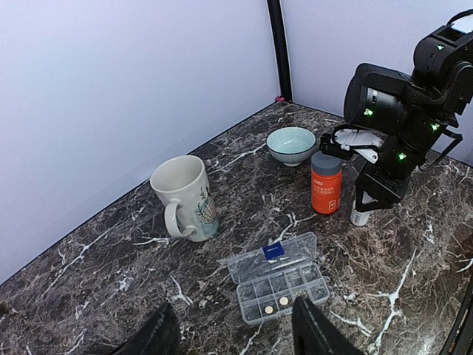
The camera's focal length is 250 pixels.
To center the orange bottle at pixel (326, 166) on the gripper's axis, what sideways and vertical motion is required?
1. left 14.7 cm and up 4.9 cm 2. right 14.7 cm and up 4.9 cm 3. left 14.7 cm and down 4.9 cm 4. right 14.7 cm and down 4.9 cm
4.
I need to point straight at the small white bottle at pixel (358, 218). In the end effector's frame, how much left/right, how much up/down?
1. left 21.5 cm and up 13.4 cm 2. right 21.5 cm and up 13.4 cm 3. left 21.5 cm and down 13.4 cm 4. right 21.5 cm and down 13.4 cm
4.
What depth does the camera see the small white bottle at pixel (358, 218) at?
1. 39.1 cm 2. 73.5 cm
1.
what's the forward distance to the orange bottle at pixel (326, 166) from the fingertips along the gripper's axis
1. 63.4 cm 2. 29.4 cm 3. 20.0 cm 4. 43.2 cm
2.
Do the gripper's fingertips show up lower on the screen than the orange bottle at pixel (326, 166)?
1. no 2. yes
2.
